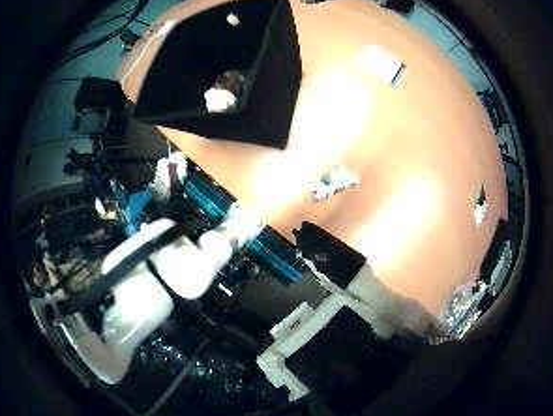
Seen from the camera, point [240, 328] lies at a depth of 1.214 meters.
Seen from the camera, point [177, 207] lies at a depth of 0.643 meters.
Seen from the camera, point [212, 126] lies at a depth of 0.217 meters.
Seen from the camera, point [188, 295] lies at a depth of 0.205 meters.
Seen from the camera, point [375, 208] lies at a depth of 0.377 meters.
Seen from the camera, point [231, 171] lies at a depth of 0.453 meters.
From the viewpoint of this photo, point [250, 313] is 1.611 meters away.
